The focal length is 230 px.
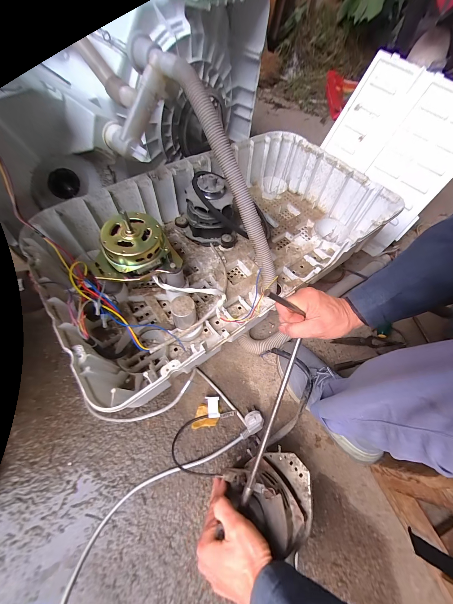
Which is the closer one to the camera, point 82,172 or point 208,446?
point 208,446

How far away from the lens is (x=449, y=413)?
0.174 metres

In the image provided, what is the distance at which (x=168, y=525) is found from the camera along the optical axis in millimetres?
404

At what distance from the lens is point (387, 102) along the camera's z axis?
24.32 inches

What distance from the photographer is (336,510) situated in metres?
0.430

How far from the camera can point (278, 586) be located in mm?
246

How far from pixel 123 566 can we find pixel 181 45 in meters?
1.034

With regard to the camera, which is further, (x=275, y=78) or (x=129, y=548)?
(x=275, y=78)

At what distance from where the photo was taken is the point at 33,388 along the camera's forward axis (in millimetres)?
489

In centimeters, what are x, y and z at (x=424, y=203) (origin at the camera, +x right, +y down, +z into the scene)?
(55.5, -27.7, 63.4)

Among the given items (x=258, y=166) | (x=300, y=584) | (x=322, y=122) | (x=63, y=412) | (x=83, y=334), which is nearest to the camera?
(x=300, y=584)

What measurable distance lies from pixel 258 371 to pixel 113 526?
1.265 feet

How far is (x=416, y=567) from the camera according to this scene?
39.8cm

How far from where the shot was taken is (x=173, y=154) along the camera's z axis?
0.626 meters

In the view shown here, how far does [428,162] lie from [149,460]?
100.0cm

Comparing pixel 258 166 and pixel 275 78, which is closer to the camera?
pixel 258 166

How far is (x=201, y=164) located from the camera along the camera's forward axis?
596 mm

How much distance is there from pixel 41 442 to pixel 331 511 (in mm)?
575

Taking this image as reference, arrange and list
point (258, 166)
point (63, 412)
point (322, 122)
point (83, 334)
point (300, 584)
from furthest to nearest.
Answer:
point (322, 122) > point (258, 166) > point (63, 412) > point (83, 334) > point (300, 584)

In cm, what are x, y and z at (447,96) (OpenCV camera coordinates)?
(54.8, -51.0, 56.1)

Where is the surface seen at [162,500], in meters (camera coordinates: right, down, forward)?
(-0.118, 0.368, 0.419)

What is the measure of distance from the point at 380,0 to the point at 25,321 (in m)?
1.928

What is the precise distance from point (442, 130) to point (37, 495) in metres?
1.207
